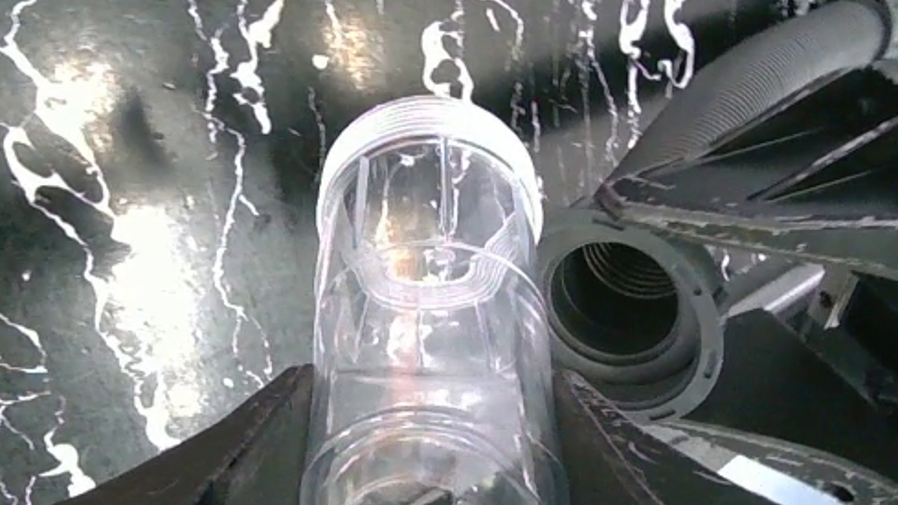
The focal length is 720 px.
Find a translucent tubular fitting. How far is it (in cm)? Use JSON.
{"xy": [434, 491], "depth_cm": 10.9}
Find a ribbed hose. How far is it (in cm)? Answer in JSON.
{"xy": [838, 37], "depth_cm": 46.0}
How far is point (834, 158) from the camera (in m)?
0.174
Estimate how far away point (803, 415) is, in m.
0.211
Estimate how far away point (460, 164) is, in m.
0.159
